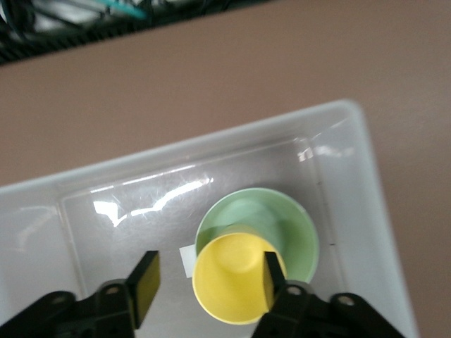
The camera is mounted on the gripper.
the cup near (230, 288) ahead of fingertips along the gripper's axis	98 millimetres
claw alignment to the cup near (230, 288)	12 millimetres right, 61 millimetres down
